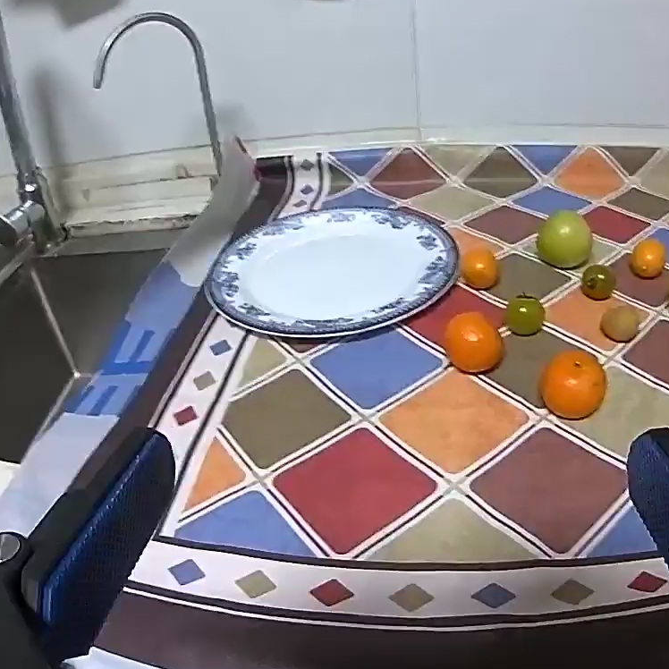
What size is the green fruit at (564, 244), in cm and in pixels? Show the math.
Actual size ≈ 5.0 cm
Edge pixels: (564, 210), (564, 268)
Size in the image = 268 - 210 = 58 px
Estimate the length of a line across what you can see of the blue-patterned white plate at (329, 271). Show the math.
Actual size ≈ 21.7 cm
Edge pixels: (208, 289), (458, 257)
Size in the image = sqrt((458 - 208)^2 + (289 - 257)^2) = 252 px
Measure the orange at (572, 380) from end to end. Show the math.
Actual size ≈ 4.2 cm
Edge pixels: (572, 350), (572, 419)
Size in the image = 419 - 350 = 69 px
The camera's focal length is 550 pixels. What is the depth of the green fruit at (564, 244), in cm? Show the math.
Depth = focal length * actual size / size in the image = 550 * 5.0 / 58 = 47.4 cm
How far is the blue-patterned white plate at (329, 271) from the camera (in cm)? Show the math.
Depth = focal length * actual size / size in the image = 550 * 21.7 / 252 = 47.4 cm
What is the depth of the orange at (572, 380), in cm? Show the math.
Depth = focal length * actual size / size in the image = 550 * 4.2 / 69 = 33.5 cm
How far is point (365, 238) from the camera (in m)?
0.53
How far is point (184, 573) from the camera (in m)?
0.24
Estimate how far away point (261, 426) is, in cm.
33.1
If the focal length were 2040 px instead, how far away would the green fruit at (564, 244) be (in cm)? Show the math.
Depth = focal length * actual size / size in the image = 2040 * 5.0 / 58 = 175.9 cm
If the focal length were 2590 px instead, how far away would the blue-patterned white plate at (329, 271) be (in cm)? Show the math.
Depth = focal length * actual size / size in the image = 2590 * 21.7 / 252 = 223.0 cm
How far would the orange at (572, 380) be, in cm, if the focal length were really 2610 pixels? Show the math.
Depth = focal length * actual size / size in the image = 2610 * 4.2 / 69 = 158.9 cm
